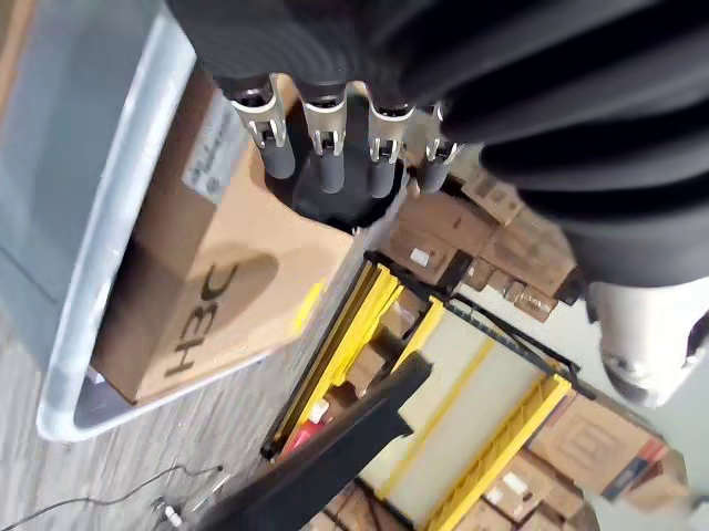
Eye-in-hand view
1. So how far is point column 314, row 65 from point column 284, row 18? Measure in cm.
1.1 cm.
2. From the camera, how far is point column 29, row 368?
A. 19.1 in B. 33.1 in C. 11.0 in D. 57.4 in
B. 33.1 in
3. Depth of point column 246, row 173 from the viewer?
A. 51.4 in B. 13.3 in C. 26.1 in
B. 13.3 in
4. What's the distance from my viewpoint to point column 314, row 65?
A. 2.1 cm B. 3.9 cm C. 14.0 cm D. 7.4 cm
D. 7.4 cm
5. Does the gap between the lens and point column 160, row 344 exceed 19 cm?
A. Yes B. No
A. Yes
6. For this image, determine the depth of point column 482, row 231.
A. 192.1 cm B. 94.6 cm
A. 192.1 cm
